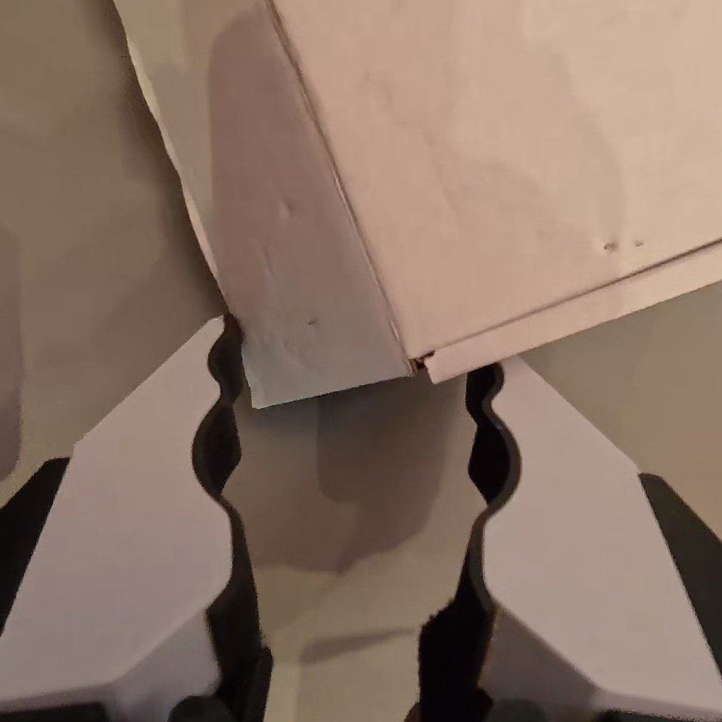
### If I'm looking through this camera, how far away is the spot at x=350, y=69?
0.102 meters.

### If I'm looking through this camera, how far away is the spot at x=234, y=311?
0.153 meters.

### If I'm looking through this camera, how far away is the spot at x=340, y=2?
0.101 meters.

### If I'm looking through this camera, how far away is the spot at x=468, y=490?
0.169 meters.

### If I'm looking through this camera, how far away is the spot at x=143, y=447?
0.094 meters.

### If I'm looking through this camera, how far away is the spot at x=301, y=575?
0.173 meters.

